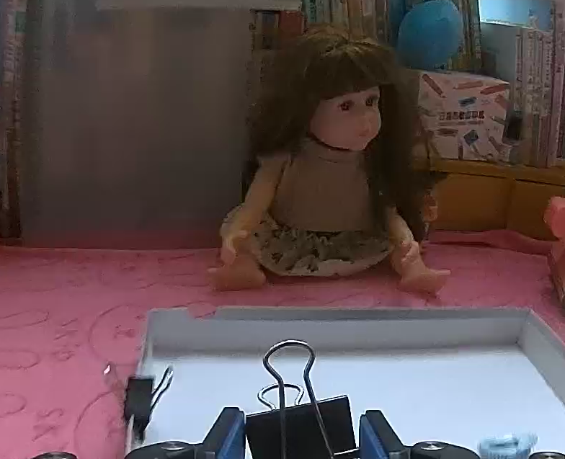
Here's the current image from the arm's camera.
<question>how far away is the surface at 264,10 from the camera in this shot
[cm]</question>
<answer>50.8 cm.</answer>
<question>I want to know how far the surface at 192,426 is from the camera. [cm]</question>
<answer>30.1 cm.</answer>
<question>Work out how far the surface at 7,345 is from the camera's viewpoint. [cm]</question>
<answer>36.1 cm.</answer>
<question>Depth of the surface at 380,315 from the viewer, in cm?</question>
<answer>38.7 cm.</answer>
